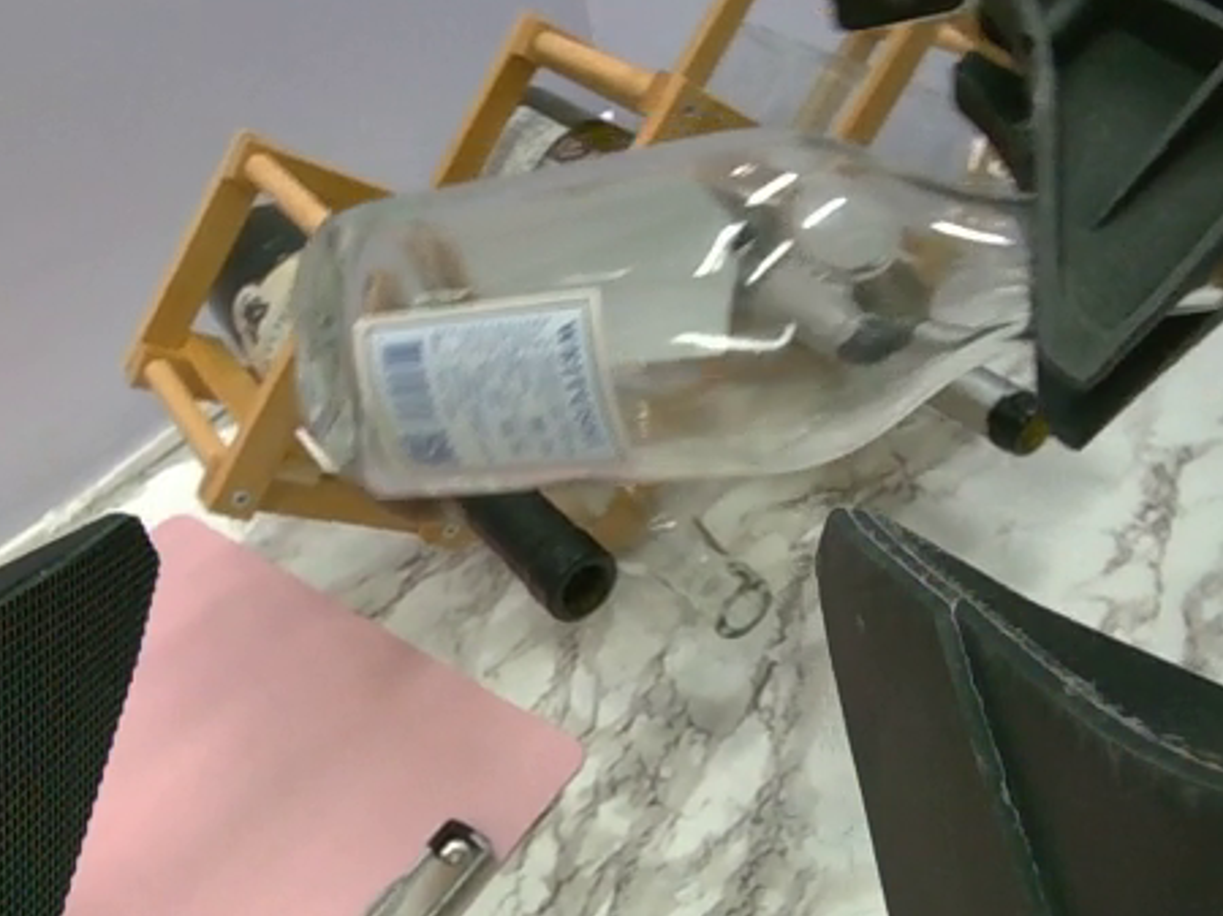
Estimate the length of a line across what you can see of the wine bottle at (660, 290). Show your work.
True span ≈ 8.5 cm
Edges: (644, 148), (681, 478)
Span in pixels = √((681 − 644)² + (478 − 148)²) = 332 px
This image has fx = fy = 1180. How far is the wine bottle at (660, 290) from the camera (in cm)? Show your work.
Distance from the camera = focal length × true span ÷ span in pixels = 1180 × 8.5 ÷ 332 = 30.2 cm
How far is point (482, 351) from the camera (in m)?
0.292
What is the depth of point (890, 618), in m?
0.125
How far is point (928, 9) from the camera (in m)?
0.353
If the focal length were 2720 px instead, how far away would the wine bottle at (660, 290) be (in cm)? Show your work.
Distance from the camera = focal length × true span ÷ span in pixels = 2720 × 8.5 ÷ 332 = 69.6 cm
